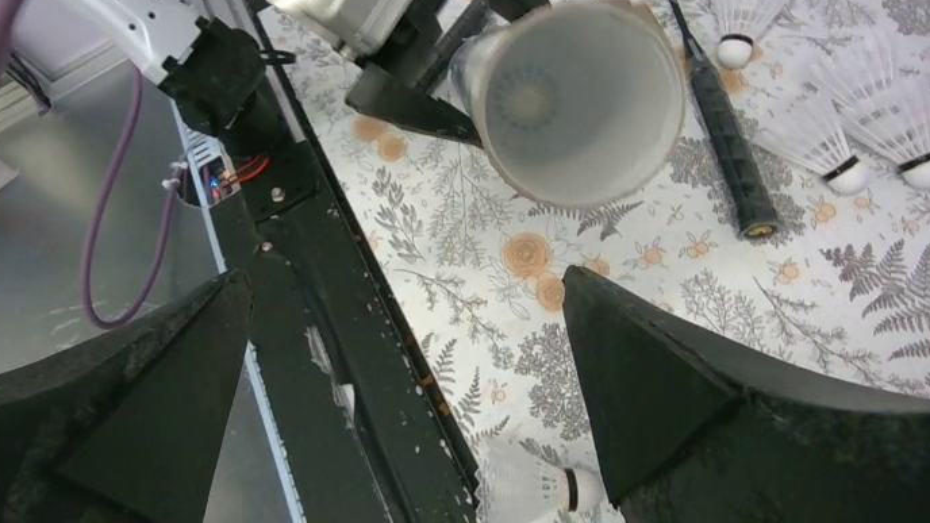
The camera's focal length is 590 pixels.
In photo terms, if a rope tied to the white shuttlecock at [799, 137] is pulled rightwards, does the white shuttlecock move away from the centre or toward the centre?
Away from the centre.
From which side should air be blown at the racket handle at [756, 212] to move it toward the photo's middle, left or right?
Right.
